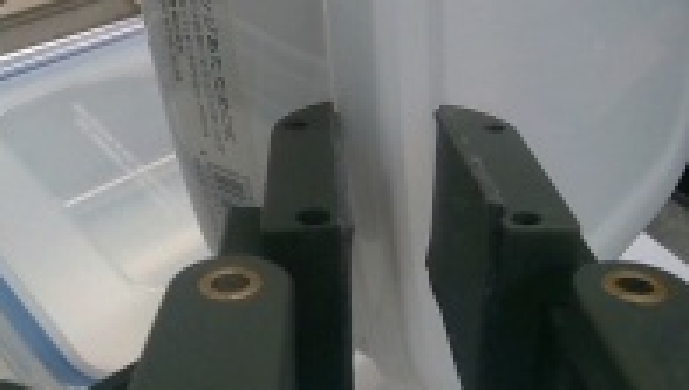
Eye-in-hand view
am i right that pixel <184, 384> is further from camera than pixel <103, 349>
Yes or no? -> No
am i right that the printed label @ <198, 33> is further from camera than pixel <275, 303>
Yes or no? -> Yes
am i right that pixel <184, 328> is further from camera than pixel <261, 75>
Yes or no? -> No
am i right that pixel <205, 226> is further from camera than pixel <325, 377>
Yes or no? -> Yes
